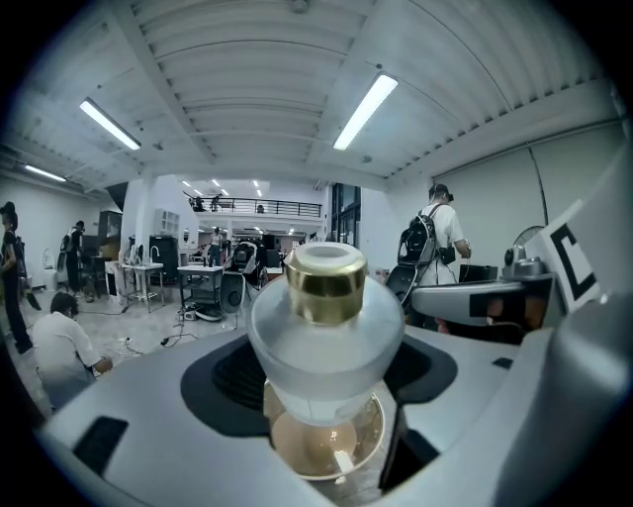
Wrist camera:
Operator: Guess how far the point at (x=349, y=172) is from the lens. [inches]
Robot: 111.4 in
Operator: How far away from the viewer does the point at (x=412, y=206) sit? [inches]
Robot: 97.7 in
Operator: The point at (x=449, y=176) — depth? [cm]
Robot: 186.1 cm
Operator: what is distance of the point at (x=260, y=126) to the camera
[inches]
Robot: 63.3 in
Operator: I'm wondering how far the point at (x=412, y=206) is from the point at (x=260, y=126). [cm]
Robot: 283.3 cm
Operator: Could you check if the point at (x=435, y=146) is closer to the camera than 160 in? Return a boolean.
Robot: true
